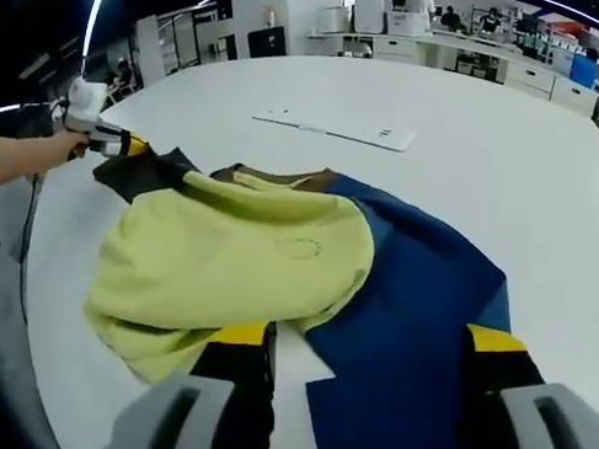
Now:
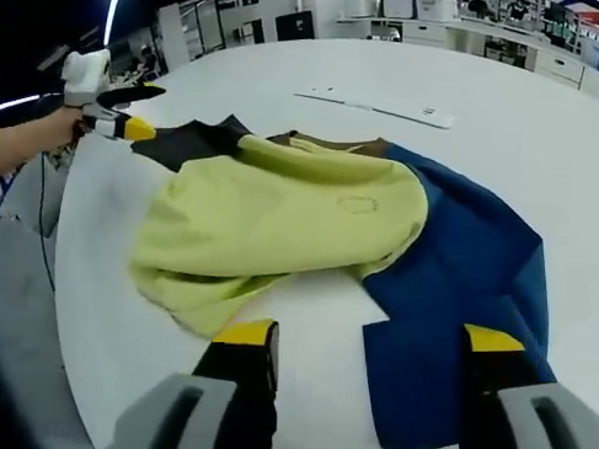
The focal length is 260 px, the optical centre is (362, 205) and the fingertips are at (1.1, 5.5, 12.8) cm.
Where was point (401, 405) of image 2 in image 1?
out of view
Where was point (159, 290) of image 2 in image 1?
[112, 337]
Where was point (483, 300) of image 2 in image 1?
[442, 346]
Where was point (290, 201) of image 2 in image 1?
[234, 243]
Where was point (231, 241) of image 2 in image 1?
[176, 288]
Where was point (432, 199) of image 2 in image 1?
[380, 237]
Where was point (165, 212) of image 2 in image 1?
[114, 253]
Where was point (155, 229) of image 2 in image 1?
[107, 271]
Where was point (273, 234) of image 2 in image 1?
[216, 281]
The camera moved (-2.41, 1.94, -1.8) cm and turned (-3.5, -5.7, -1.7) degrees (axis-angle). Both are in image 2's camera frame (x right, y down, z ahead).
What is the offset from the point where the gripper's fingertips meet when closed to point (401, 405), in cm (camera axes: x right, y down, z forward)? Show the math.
Same point in image 1: out of view, so can't triangulate
Estimated depth ~ 11.5 cm
Right of the camera ~ 2.2 cm
Down from the camera ~ 11.4 cm
Offset = (right, down, depth) - fingertips = (2.2, 11.4, 11.5) - (1.1, 5.5, 12.8) = (1.1, 5.9, -1.3) cm
If I closed now, would that point be between the fingertips? no
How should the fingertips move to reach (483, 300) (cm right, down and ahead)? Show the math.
Same point in image 1: (442, 346)
Lens distortion: too large to triangulate
Estimated depth ~ 15.4 cm
Right of the camera ~ 8.2 cm
Down from the camera ~ 6.4 cm
Offset = (right, down, depth) - fingertips = (8.2, 6.4, 15.4) - (1.1, 5.5, 12.8) = (7.1, 0.9, 2.6) cm
If I closed now, would that point be between the fingertips? no
